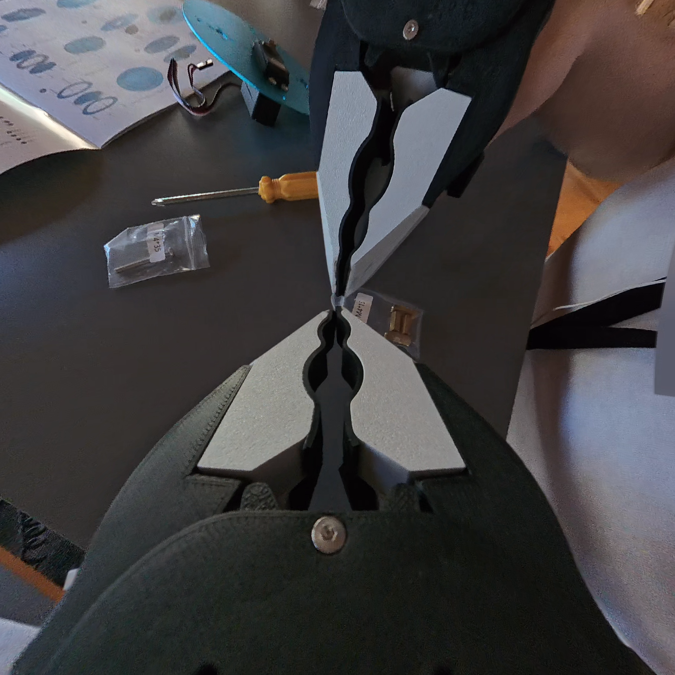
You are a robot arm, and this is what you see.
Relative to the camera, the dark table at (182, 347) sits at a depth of 17 cm.
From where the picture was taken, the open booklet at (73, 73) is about 26 cm away.
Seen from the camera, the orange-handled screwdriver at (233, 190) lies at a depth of 20 cm.
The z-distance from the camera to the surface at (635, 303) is 16 cm.
